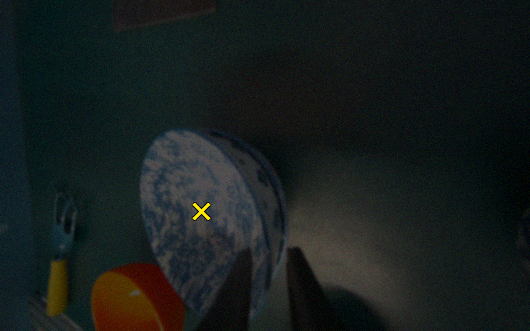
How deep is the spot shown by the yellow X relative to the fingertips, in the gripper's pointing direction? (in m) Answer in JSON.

{"answer_m": 0.058}

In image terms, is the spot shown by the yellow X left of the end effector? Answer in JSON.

{"answer": true}

